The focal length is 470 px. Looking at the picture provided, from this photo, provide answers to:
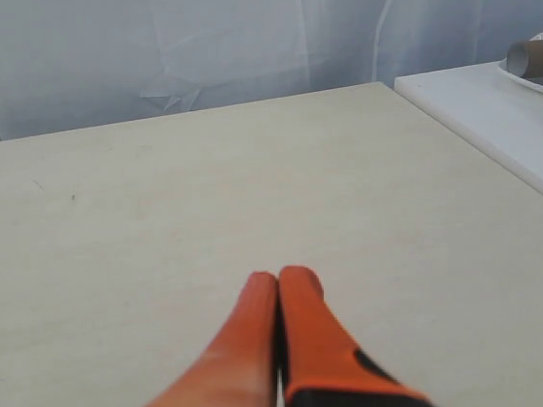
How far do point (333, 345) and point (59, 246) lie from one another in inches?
16.16

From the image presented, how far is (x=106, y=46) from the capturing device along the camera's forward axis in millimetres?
648

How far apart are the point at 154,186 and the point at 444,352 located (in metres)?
0.330

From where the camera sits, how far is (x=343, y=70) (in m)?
0.758

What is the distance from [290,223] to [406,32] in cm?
46.8

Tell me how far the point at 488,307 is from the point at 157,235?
0.282m

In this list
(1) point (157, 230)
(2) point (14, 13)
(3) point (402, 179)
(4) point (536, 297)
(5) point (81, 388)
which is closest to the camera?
(5) point (81, 388)

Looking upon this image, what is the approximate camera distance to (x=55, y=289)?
1.288 feet

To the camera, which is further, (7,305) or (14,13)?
(14,13)

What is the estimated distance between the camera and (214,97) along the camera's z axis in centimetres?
72.3

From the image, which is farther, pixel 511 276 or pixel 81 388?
pixel 511 276

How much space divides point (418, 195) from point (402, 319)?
0.162m

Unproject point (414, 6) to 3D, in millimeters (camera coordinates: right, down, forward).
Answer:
(224, -308, 732)

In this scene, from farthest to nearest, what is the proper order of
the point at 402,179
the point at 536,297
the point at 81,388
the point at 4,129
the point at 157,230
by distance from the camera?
the point at 4,129
the point at 402,179
the point at 157,230
the point at 536,297
the point at 81,388

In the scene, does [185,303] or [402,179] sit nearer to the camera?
[185,303]

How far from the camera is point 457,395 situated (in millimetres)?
297

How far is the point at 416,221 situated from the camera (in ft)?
1.433

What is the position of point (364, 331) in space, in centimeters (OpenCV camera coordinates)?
(6.5, 8.9, 34.0)

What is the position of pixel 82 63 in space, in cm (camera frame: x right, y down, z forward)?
(-25.9, -19.3, 65.2)

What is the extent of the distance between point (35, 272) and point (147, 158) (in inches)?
7.76

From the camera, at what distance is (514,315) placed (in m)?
0.344

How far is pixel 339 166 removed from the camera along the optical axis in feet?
1.719

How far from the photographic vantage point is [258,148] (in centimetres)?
57.0
